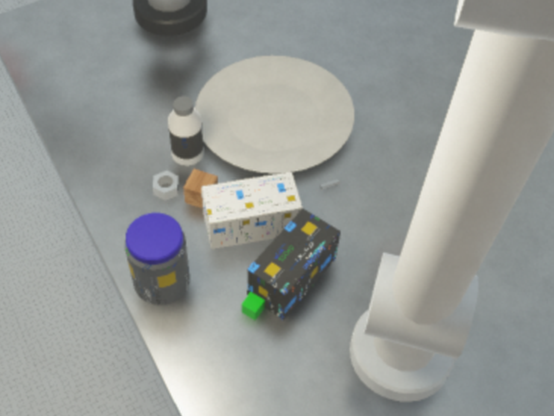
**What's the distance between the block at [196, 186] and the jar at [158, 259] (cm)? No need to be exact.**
20

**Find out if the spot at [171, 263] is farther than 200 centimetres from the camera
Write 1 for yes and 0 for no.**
0

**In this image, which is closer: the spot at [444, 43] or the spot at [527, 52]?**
spot at [527, 52]

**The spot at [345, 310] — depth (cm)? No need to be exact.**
108

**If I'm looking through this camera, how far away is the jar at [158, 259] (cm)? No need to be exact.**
98

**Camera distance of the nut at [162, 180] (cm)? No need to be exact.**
119

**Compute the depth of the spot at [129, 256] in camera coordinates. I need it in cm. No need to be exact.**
100

